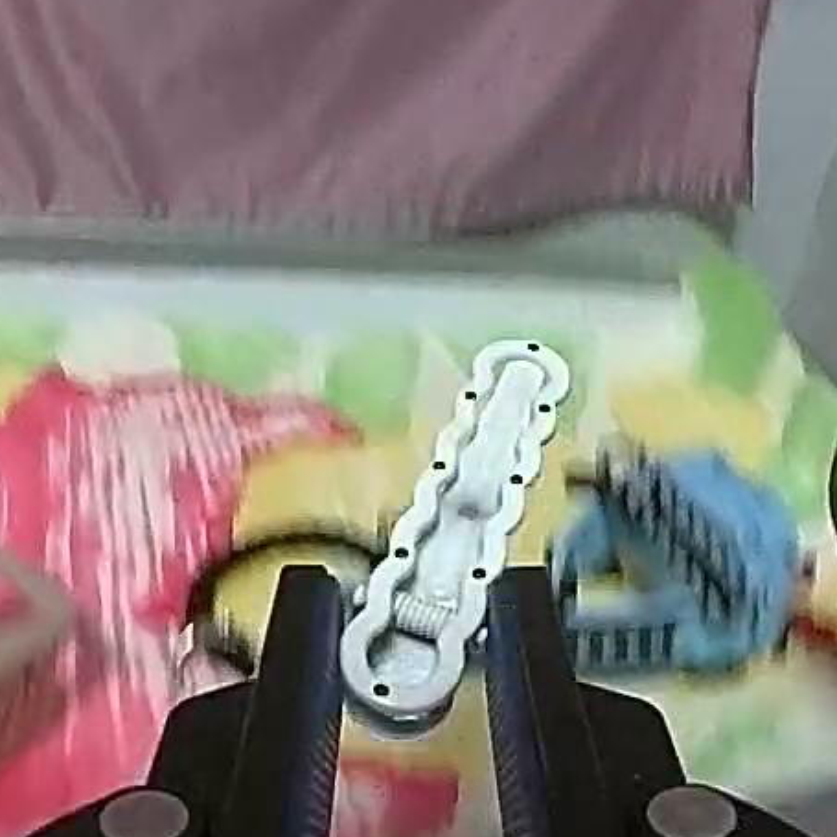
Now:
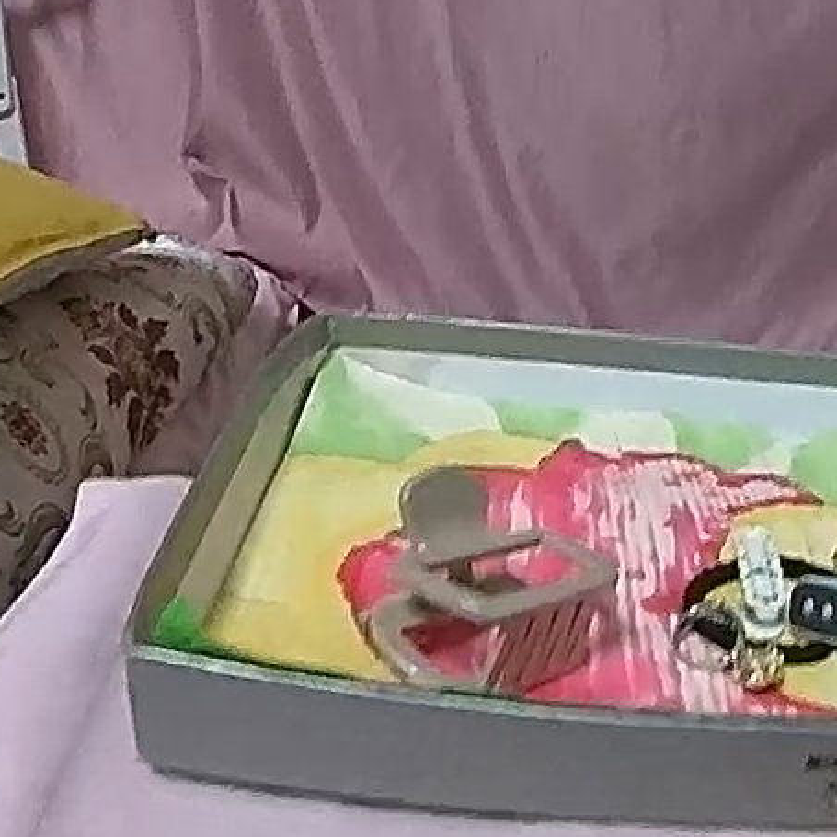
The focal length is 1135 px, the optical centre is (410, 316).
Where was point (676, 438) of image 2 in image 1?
[180, 353]
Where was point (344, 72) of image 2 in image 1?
out of view
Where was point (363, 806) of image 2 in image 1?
out of view
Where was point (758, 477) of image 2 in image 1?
[283, 404]
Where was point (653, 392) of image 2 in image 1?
[153, 295]
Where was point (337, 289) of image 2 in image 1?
out of view
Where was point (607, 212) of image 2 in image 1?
[148, 39]
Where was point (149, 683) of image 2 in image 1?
out of view
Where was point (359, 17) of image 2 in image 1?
out of view
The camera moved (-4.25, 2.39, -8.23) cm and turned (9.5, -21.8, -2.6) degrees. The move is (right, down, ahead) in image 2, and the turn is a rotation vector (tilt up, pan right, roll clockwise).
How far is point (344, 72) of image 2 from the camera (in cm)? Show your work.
In image 1: out of view, so can't triangulate
Depth by eye: about 136.1 cm
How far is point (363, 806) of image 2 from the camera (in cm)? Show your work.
In image 1: out of view, so can't triangulate
Depth by eye: about 24.5 cm
